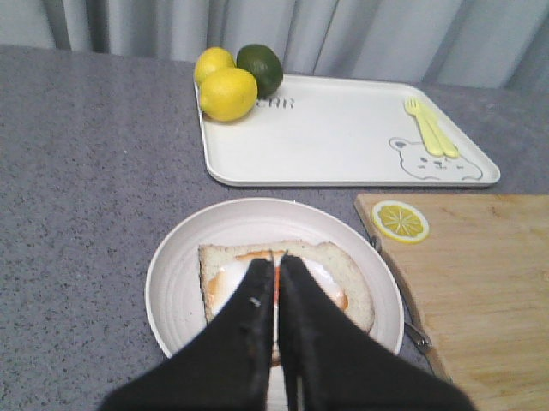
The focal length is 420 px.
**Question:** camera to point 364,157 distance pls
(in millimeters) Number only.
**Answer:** 537

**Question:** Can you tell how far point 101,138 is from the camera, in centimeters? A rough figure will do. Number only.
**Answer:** 47

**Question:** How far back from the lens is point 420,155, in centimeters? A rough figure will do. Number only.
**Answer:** 56

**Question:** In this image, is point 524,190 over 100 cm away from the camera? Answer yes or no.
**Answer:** No.

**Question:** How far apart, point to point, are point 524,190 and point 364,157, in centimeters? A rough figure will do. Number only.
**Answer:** 21

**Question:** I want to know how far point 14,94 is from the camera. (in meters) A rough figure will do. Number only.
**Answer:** 0.51

